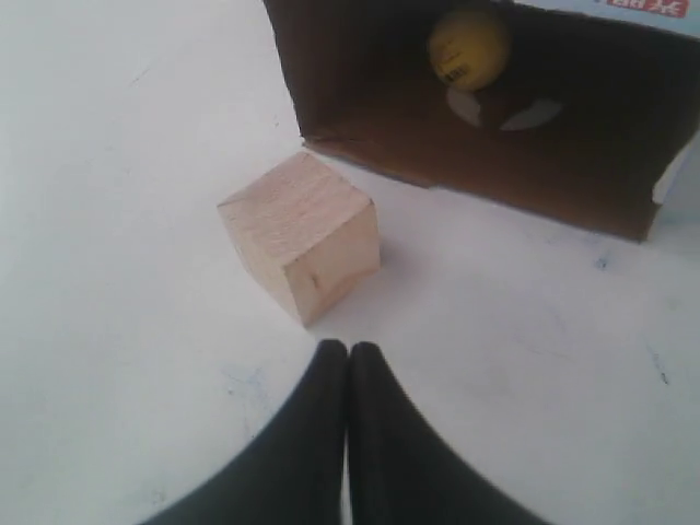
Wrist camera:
Does the open cardboard box near column 569, row 165 or the pale wooden cube near column 300, row 233 sit farther from the camera?
The open cardboard box is farther.
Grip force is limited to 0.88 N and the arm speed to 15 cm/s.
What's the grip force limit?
The grip force limit is 0.88 N.
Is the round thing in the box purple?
No, it's yellow.
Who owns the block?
The photo can't show who owns it.
Say whether the spot at pixel column 46, row 502 sits closer to the lens than the spot near column 468, row 48 does. Yes or no?
Yes
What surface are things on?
They are on a white surface with some faint marks and scuffs.
